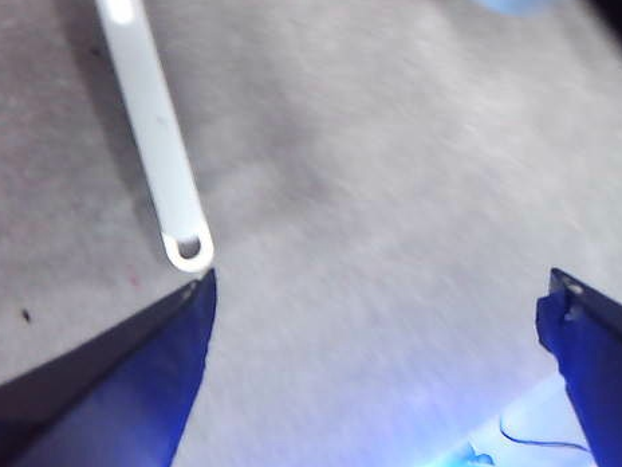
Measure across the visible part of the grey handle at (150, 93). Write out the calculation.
True span ≈ 1.9 cm
Endpoints: (125, 101), (166, 89)
Span in pixels = √((166 - 125)² + (101 - 89)²) = 43 px
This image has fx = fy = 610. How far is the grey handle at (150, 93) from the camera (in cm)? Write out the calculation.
Depth = focal length × true span / span in pixels = 610 × 1.9 / 43 = 27.0 cm
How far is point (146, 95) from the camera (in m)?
0.283
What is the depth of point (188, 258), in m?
0.279
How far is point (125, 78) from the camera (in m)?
0.283
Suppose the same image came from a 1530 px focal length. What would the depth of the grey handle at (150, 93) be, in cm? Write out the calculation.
Depth = focal length × true span / span in pixels = 1530 × 1.9 / 43 = 67.6 cm
